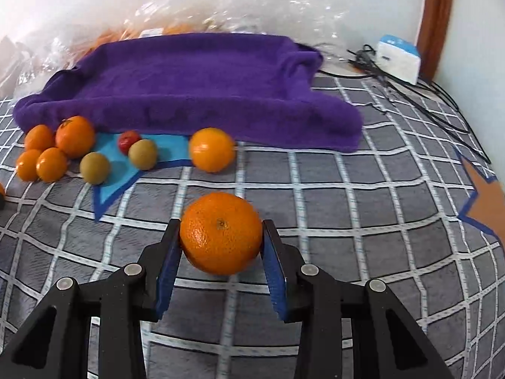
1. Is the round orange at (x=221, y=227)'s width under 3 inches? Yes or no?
yes
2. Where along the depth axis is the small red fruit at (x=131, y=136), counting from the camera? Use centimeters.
~19.0 centimeters
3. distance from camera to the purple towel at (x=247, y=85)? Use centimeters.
~26.1 centimeters
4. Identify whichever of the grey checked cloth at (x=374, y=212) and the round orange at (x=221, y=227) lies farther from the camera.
the grey checked cloth
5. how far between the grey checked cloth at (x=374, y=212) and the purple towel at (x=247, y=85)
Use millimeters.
~193 millimeters
